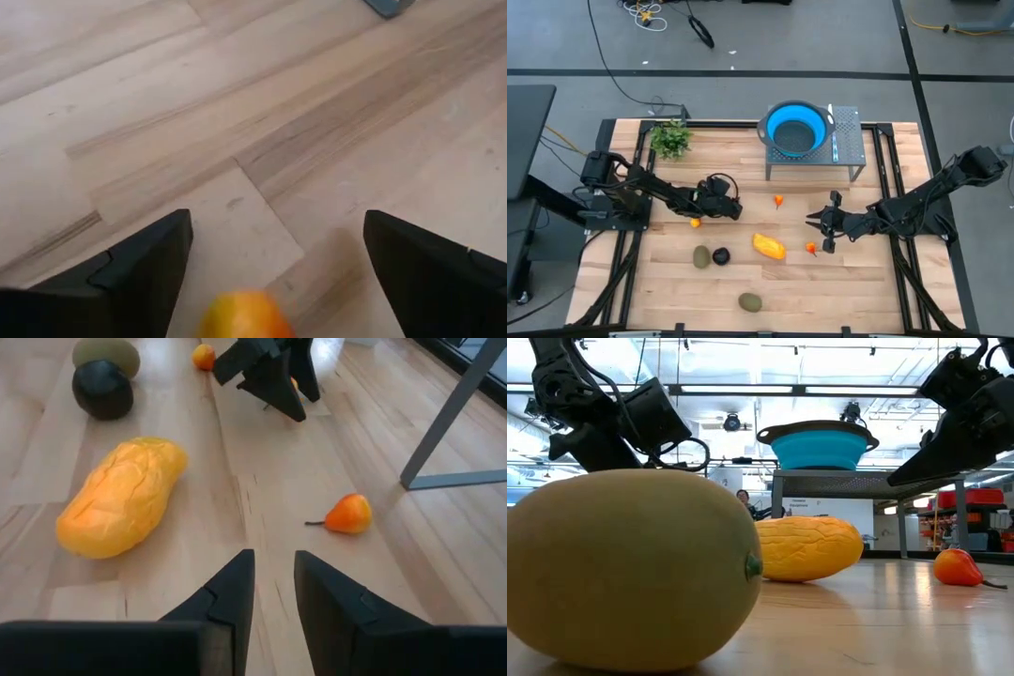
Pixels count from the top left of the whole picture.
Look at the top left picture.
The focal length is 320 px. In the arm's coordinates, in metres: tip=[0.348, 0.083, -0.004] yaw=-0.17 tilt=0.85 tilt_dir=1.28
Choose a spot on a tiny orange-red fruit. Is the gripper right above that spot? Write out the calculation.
Tiny orange-red fruit: at (247, 321)
Going straight down, the gripper lands at: (276, 233)
Offset right in the picture ≈ -0.011 m
Offset up in the picture ≈ -0.029 m
Picture right, in the arm's axes = (cos(yaw), sin(yaw)) = (cos(-0.17), sin(-0.17)) = (0.986, -0.169)
Picture up, in the arm's axes = (-sin(yaw), cos(yaw)) = (0.169, 0.986)
Move = offset right * picture right + offset up * picture up = -0.011 * (0.986, -0.169) + (-0.029) * (0.169, 0.986) = (-0.016, -0.027) m
Goal = tip + move = (0.348, 0.083) + (-0.016, -0.027) = (0.332, 0.056) m
Distance to move = sqrt((-0.016)^2 + (-0.027)^2) = 0.031 m
Lined up (within 0.02 m)? 0.031 >= 0.02, so no
